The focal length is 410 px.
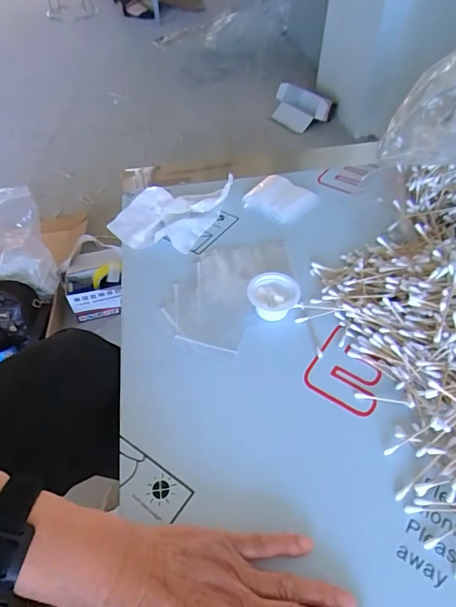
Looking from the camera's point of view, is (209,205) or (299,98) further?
(299,98)

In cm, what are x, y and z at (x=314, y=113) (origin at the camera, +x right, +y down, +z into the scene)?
(34.4, -76.1, 162.9)

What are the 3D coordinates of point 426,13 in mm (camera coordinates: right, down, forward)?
(625, -914, 1280)

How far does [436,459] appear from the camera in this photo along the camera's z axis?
33.2 cm

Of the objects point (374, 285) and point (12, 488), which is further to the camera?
point (374, 285)

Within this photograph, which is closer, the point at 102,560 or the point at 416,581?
the point at 102,560

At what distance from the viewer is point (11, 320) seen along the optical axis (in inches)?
35.34

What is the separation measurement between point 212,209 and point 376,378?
0.307 metres

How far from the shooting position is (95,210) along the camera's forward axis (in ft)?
4.588

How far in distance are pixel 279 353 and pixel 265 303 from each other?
0.055 meters

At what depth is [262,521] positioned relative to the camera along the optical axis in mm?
316

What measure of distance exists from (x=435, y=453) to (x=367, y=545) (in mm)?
92

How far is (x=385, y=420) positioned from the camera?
0.363 metres

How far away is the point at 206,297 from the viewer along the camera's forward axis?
0.457 m

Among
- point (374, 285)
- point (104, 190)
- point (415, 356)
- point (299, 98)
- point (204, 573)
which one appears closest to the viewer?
point (204, 573)

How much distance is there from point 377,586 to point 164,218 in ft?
1.431

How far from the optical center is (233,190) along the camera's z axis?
1.925 ft

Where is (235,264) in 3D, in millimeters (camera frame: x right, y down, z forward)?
(10, -47, 488)

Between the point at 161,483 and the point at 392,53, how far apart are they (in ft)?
5.223

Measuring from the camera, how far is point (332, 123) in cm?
161.0

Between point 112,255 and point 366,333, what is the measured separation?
797mm

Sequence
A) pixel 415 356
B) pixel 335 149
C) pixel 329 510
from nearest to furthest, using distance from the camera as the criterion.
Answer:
pixel 329 510 < pixel 415 356 < pixel 335 149

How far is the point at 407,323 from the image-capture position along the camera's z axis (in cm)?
40.0
